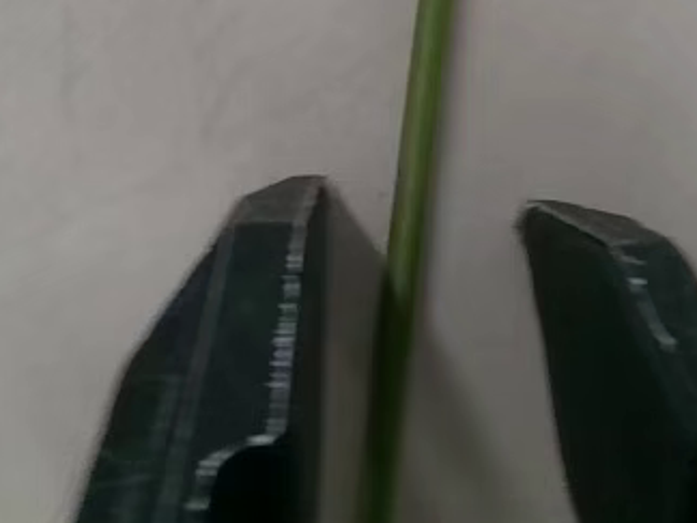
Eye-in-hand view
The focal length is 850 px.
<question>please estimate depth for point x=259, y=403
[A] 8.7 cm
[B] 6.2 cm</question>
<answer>B</answer>
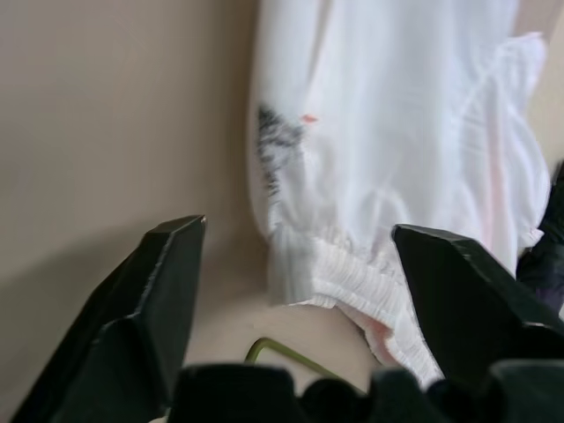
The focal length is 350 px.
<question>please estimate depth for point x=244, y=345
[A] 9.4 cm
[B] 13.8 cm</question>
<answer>B</answer>
